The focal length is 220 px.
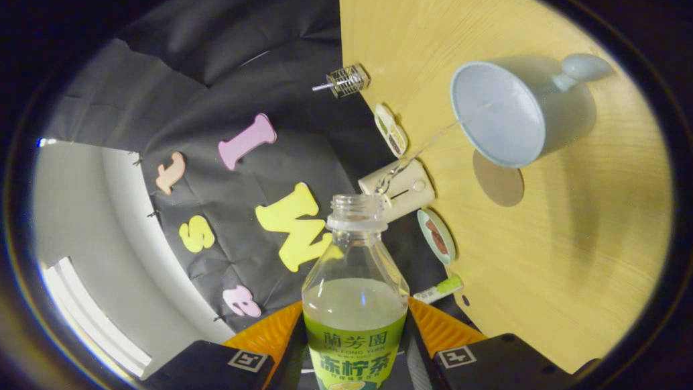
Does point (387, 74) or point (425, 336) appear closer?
point (425, 336)

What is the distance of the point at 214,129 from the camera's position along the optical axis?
78.7 cm

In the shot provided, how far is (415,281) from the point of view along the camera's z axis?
839 mm

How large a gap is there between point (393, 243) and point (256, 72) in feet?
3.33

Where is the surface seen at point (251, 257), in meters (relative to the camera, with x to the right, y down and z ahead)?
(-0.417, 0.305, 0.843)

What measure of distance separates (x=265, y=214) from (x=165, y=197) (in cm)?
60.5

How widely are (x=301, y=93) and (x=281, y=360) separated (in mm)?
881

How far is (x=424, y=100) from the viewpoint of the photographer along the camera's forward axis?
1.091 ft

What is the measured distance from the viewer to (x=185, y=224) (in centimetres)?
82.4

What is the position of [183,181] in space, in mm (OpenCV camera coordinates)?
(-766, -90, 798)

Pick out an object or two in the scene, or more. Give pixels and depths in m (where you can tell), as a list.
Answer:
- little plate [437,235]
- pale blue cup [504,115]
- clear juice bottle [354,300]
- wooden table [557,266]
- green-and-white tube [439,290]
- cream cylinder [407,189]: 0.509 m

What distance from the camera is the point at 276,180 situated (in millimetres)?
800

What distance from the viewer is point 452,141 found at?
325mm

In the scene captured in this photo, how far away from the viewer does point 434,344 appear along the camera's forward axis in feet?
0.23

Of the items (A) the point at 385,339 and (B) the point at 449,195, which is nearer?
(A) the point at 385,339

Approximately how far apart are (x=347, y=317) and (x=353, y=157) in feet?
2.38

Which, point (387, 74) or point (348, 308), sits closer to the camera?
point (348, 308)

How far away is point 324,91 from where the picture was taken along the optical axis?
0.74m
